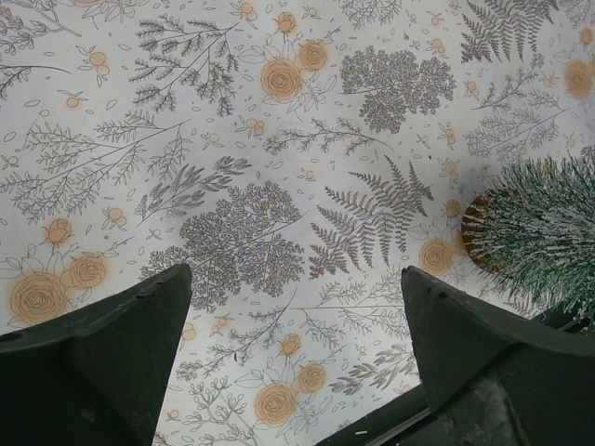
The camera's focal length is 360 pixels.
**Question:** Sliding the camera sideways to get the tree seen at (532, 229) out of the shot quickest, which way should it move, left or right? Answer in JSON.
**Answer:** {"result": "left"}

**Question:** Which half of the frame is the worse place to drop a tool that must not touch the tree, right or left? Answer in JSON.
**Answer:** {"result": "right"}

